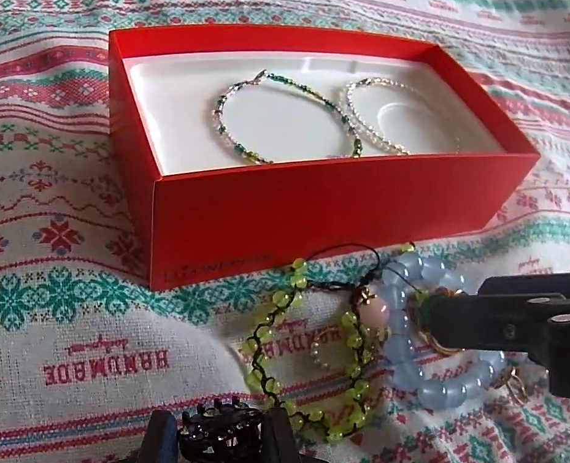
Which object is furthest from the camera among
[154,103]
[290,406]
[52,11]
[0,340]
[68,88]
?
[52,11]

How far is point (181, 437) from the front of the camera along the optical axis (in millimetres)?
108

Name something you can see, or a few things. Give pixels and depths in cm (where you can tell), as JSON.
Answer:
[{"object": "red box", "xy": [334, 206], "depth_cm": 16.2}, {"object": "yellow-green corded bracelet", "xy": [351, 324]}, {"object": "clear beaded bracelet", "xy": [349, 108]}, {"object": "pale blue bead bracelet", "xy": [426, 269]}, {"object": "green beaded bracelet", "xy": [219, 105]}]

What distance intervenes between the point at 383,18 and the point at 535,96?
0.518 feet

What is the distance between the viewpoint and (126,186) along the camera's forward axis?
6.67 inches

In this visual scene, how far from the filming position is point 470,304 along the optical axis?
15.2cm

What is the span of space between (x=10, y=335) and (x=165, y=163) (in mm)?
79

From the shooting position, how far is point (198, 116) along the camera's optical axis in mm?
172

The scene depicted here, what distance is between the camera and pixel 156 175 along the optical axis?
0.394 ft

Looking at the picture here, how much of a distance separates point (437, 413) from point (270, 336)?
0.243ft

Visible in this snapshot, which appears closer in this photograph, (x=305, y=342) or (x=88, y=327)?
(x=88, y=327)

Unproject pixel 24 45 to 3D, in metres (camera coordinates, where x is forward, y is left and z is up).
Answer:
(0.208, 0.140, 0.112)

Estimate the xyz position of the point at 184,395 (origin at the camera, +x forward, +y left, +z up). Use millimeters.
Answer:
(135, 32, -53)

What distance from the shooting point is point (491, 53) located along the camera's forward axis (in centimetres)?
40.9

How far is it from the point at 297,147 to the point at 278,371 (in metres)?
0.09

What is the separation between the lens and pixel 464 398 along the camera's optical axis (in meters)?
0.17

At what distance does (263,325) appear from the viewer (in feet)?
0.53

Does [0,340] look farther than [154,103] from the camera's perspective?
No
